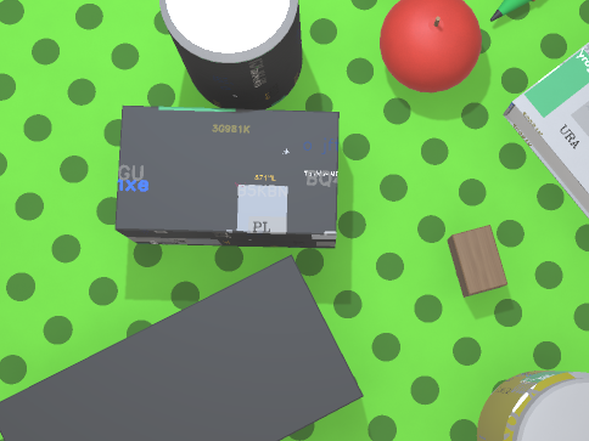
- what is distance of the box at pixel <228, 176> to the camera
[a] 37.7 inches [b] 20.9 inches [c] 11.6 inches
- [b] 20.9 inches
- For this image, determine the depth of point <331, 91>.
[a] 23.8 inches [b] 9.8 inches [c] 37.1 inches [d] 15.2 inches
- [a] 23.8 inches
- If I'm looking through this camera, how far away is point <317, 100>?
[a] 34.7 inches [b] 23.7 inches
- [b] 23.7 inches
- From the camera, how far is point <324, 201>?
[a] 32.9 inches [b] 20.7 inches [c] 13.1 inches
- [b] 20.7 inches
- Between point <331, 91> and the box at pixel <228, 176>, what's the distance?
[a] 2.5 inches [b] 4.4 inches
- [b] 4.4 inches
- How far into the scene is point <248, 284>, counting from the camera?
[a] 21.0 inches [b] 38.7 inches
- [a] 21.0 inches
- depth from camera for point <363, 108>
[a] 8.2 inches [b] 23.7 inches [c] 13.9 inches
- [b] 23.7 inches
